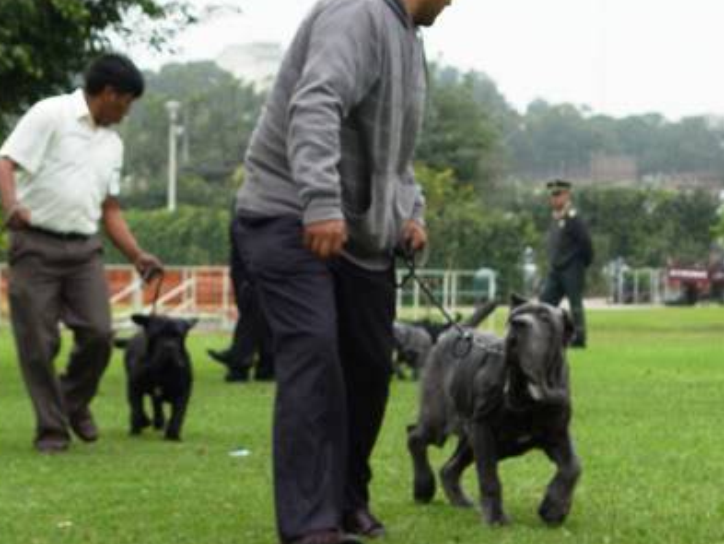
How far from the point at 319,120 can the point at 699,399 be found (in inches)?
339

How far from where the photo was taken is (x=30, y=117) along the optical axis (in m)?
10.1

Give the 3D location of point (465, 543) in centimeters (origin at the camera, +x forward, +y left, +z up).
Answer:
(635, -37, -98)

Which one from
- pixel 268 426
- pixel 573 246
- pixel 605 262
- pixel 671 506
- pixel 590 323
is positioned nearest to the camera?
pixel 671 506

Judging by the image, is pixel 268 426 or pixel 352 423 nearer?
pixel 352 423

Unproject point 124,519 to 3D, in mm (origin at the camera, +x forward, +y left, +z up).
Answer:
(7098, 966, -1003)

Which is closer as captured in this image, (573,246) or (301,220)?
(301,220)

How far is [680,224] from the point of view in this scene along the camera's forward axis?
5978 centimetres

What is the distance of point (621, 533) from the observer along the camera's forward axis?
6.62 m

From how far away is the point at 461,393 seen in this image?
7112mm

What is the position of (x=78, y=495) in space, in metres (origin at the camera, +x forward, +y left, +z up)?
(7.92, 1.29, -1.01)

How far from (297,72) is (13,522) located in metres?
2.22

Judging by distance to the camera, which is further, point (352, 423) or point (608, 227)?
point (608, 227)

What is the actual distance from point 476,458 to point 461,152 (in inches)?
2211

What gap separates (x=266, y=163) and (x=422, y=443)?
1.82 meters

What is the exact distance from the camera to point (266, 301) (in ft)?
20.4

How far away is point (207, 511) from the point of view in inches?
289

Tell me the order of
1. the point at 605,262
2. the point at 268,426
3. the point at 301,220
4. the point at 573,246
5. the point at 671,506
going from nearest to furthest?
the point at 301,220, the point at 671,506, the point at 268,426, the point at 573,246, the point at 605,262

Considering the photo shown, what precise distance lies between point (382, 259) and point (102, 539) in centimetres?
148

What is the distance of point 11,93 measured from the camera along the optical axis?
1588 cm

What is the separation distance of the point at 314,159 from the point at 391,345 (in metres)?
0.99

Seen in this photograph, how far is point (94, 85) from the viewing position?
10.1 meters

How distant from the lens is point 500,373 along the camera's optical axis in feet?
21.8
